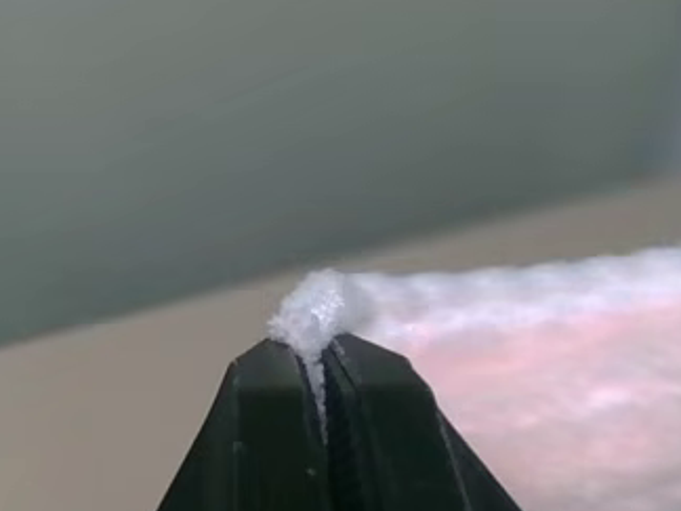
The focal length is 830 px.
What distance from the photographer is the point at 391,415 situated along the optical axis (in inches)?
3.03

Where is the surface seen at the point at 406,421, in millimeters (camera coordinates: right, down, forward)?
(6, 15, 76)

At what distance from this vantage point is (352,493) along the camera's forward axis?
0.235 ft

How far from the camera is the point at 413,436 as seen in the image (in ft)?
0.245

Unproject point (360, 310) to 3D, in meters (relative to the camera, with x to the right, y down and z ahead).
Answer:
(0.002, 0.007, 0.112)

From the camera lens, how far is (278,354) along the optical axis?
0.303 ft

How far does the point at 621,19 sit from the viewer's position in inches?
38.01

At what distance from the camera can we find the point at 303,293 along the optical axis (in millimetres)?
106

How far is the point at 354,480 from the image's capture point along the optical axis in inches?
2.82

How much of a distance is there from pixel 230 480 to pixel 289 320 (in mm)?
35

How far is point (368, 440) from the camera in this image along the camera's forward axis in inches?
2.88

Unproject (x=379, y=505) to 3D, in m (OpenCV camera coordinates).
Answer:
(0.003, 0.020, 0.067)

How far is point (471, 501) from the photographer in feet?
0.232
